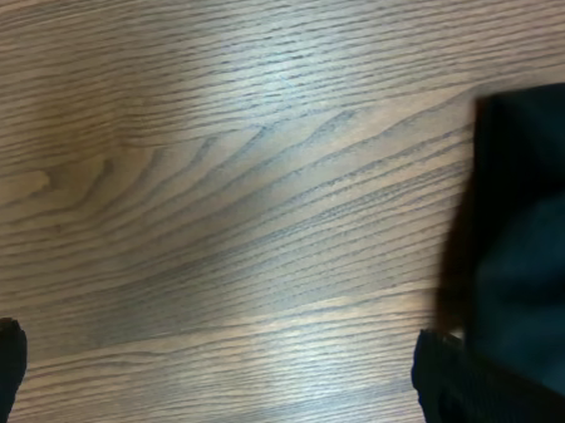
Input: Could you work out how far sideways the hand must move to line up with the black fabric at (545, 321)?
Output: 19.6 cm right
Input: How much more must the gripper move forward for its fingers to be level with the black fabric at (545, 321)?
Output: approx. 11.6 cm
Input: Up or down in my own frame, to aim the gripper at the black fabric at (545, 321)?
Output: down
